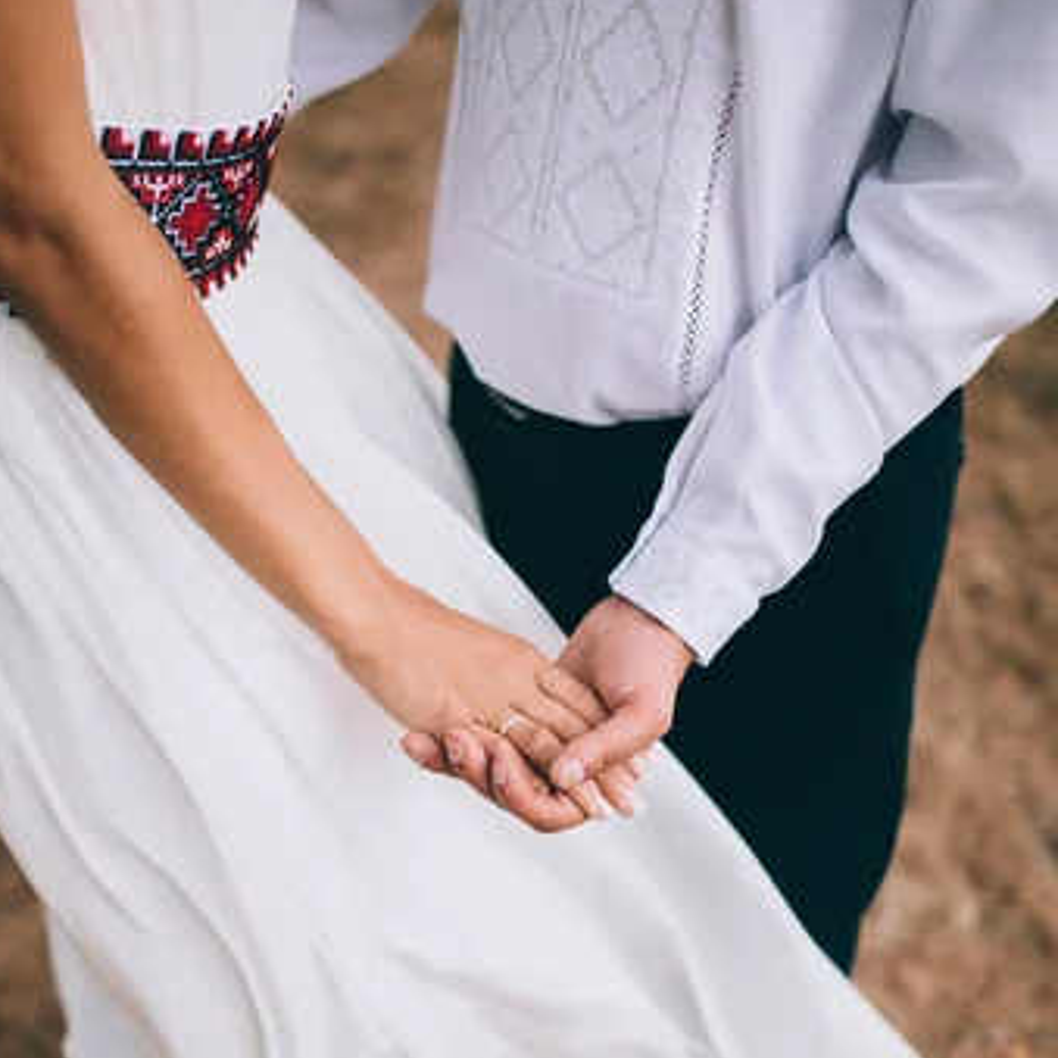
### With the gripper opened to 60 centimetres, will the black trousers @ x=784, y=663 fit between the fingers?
yes

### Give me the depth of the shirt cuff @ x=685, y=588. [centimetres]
184.9 centimetres

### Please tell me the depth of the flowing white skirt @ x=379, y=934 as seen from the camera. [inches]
74.3 inches

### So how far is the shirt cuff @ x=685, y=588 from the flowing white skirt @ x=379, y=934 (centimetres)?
33.3 centimetres

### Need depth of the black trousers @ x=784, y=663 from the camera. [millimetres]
2041 millimetres

